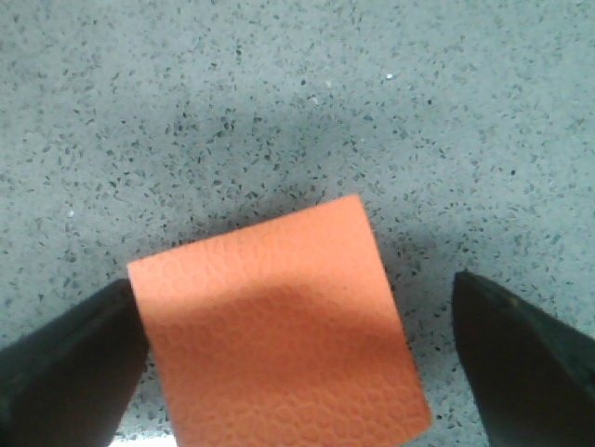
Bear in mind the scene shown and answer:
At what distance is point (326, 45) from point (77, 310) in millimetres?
149

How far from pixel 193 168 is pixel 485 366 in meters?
0.12

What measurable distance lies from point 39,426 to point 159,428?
0.317 ft

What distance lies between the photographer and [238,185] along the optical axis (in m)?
0.18

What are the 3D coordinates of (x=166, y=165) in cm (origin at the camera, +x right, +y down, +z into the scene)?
(-5.0, -1.4, 17.5)

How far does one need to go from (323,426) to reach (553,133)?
0.16 metres

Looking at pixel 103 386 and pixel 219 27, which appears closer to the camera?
pixel 103 386

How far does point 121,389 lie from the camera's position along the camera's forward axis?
0.10 meters

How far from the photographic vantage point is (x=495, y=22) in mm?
208

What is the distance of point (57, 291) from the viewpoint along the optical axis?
16.0 cm

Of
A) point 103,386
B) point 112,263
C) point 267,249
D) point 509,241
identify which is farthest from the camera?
point 509,241

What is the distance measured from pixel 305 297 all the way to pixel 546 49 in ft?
0.58

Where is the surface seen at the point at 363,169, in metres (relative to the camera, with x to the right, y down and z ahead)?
(0.026, -0.014, 0.185)

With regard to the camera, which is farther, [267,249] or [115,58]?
[115,58]

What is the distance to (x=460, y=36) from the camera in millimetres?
204

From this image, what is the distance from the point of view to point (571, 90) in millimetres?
205

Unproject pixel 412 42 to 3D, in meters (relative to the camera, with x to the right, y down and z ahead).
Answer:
(0.050, -0.070, 0.200)

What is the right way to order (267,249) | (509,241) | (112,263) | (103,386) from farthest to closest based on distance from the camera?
(509,241) → (112,263) → (267,249) → (103,386)

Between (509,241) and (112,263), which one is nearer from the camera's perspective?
(112,263)

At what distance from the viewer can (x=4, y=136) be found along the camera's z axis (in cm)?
16.9

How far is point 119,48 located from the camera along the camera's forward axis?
182 millimetres

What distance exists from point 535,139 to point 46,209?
0.648 ft

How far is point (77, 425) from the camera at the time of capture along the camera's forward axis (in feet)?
0.26
